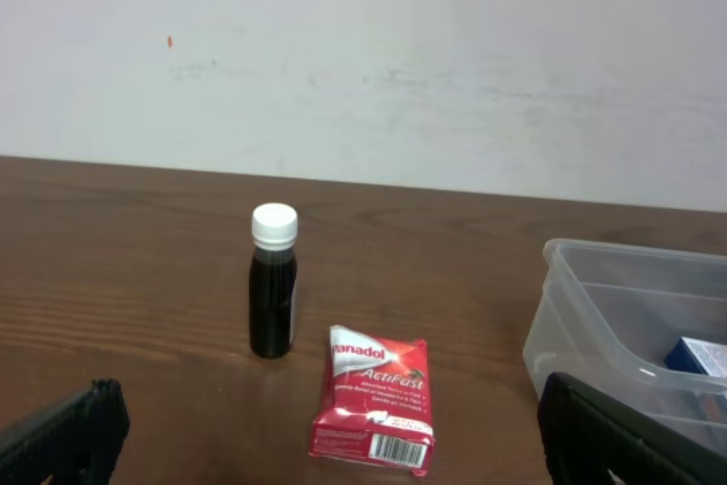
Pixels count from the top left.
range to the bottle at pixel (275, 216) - 28 centimetres
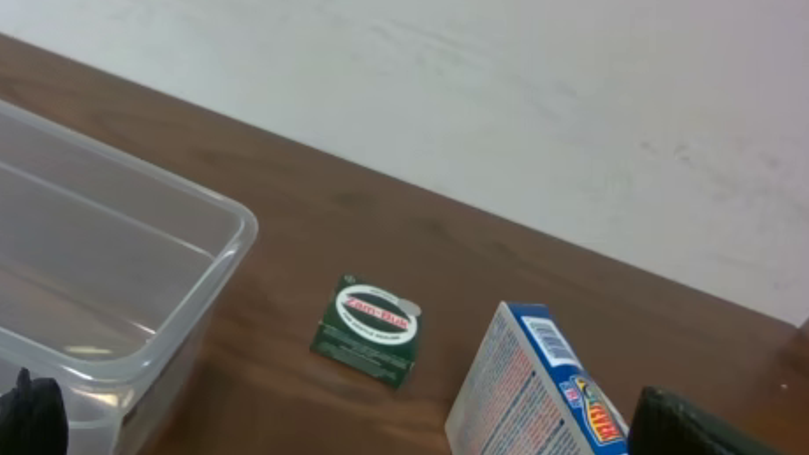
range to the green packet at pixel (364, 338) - 35 centimetres
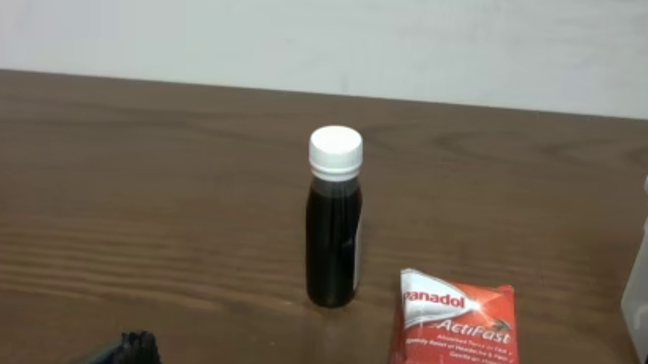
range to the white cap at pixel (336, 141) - 28 centimetres
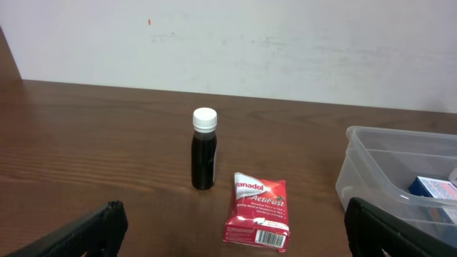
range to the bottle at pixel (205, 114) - 28 centimetres
